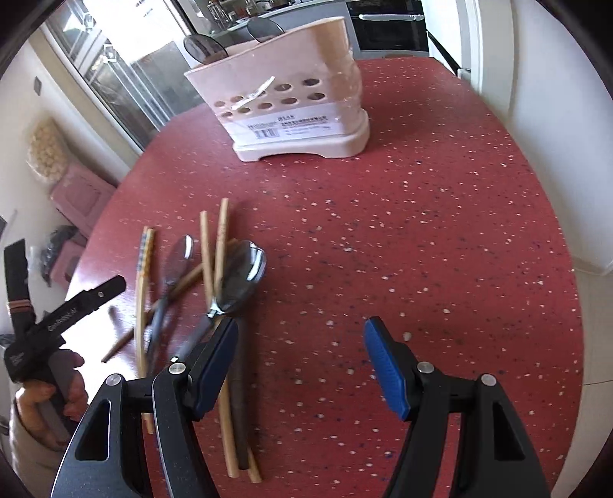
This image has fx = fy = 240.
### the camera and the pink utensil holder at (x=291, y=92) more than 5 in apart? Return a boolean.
true

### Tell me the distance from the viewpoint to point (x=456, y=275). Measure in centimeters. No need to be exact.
Roughly 14 cm from the viewpoint.

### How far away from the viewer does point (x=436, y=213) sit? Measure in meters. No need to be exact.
Point (x=436, y=213) sits about 0.17 m away.

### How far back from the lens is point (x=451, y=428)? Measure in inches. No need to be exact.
Estimated at 4 in.

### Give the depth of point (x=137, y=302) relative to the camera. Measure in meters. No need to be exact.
0.19 m from the camera.

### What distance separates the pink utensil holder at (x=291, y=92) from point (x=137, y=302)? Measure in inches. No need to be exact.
10 in or so.

